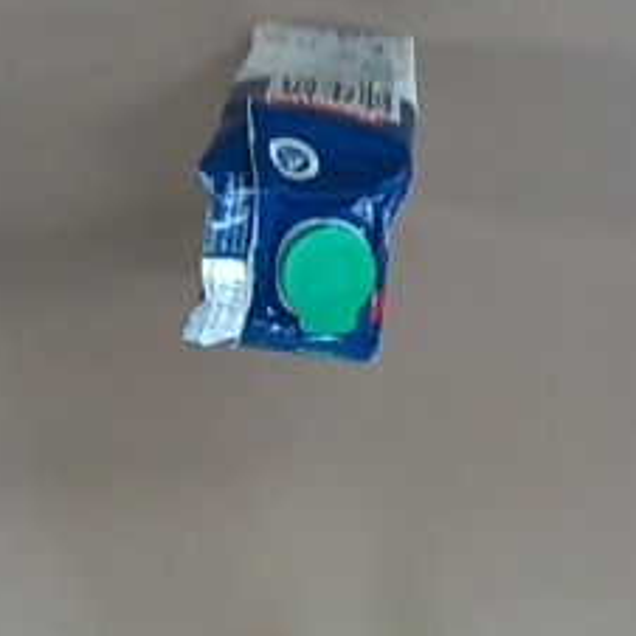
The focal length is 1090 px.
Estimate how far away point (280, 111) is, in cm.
36.8
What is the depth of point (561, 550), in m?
0.638
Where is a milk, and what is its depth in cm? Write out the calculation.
Position in the image: (308, 192)
Edge pixels: (202, 180), (404, 200)
Span in the image = √((404 − 202)² + (200 − 180)²) = 203 px
Actual span ≈ 6.7 cm
Distance = focal length × actual span / span in the image = 1090 × 6.7 / 203 = 36.0 cm
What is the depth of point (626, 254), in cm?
55.6
